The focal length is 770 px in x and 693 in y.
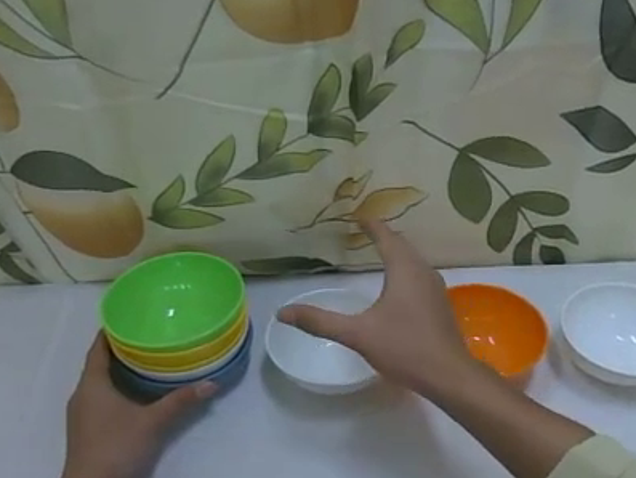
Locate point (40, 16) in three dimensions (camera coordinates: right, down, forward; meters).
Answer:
(-0.181, -0.161, 0.532)

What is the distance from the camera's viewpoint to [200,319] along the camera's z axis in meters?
0.627

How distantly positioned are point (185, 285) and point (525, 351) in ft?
0.965

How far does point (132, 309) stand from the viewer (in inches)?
24.43

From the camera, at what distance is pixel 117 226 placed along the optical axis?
0.675 m

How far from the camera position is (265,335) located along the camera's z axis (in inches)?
25.83

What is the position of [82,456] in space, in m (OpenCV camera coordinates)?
(-0.163, 0.168, 0.543)

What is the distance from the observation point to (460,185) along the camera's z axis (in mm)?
673

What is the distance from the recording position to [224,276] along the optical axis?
0.620 meters

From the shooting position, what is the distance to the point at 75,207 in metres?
0.671

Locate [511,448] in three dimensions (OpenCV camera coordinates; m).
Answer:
(0.117, 0.140, 0.450)

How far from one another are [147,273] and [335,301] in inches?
6.86

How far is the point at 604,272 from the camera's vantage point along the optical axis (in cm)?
75.7

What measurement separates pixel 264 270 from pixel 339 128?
7.31 inches

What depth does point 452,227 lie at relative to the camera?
0.712 metres

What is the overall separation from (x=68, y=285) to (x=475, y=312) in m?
0.397
